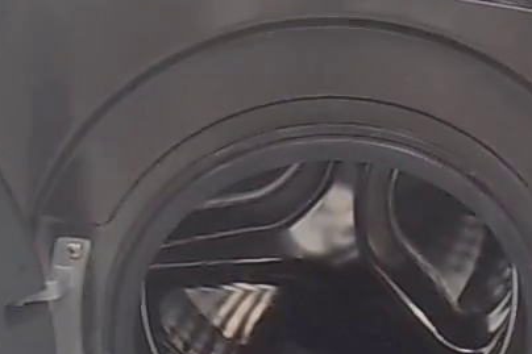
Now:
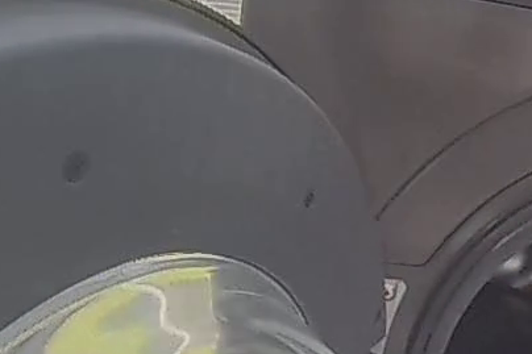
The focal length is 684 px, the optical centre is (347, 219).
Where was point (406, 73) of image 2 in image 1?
[62, 35]
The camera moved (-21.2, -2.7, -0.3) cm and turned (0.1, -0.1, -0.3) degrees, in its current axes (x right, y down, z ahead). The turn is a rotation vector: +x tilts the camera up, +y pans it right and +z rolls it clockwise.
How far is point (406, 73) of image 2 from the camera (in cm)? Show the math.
Match in image 1: (62, 35)
Lens distortion: too large to triangulate
Estimated depth ~ 40.5 cm
